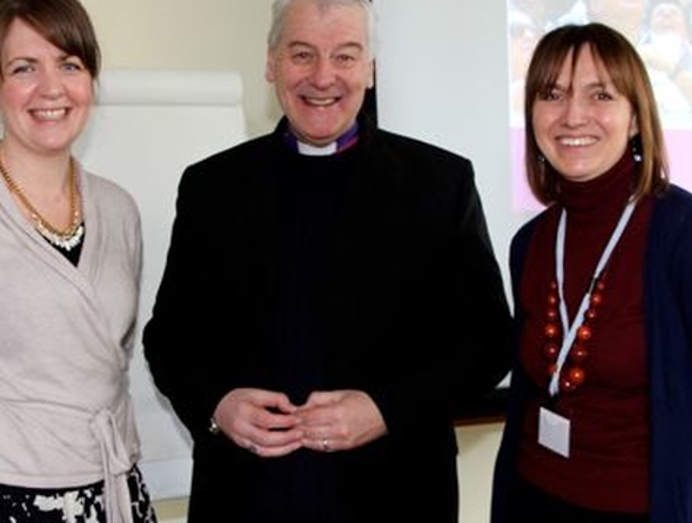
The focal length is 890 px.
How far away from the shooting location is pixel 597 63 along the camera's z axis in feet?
4.50

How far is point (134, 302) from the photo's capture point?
4.86ft

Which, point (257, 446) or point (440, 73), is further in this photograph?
point (440, 73)

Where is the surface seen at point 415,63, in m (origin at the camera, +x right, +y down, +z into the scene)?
(0.16, -0.46, 2.08)

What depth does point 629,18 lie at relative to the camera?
7.32ft

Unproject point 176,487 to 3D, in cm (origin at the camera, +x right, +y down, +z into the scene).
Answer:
(-38, 51, 200)

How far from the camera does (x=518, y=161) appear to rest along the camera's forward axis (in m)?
2.21

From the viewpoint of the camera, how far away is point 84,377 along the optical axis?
1.37 meters

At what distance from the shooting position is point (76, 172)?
148 cm

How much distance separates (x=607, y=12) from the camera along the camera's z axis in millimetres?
2223

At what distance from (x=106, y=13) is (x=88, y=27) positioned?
926 millimetres

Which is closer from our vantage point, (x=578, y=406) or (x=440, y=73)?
(x=578, y=406)

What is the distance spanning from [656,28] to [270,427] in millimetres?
1496

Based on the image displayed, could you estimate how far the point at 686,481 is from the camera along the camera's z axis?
1.29 metres

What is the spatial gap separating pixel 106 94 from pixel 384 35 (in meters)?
0.65

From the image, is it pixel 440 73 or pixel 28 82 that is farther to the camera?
pixel 440 73

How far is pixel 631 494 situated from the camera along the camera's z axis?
1.33 m

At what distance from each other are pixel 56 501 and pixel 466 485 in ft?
4.98

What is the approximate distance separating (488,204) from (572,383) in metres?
0.90

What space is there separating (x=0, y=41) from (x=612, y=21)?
1502mm

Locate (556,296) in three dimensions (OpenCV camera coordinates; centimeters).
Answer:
(34, 6, 143)
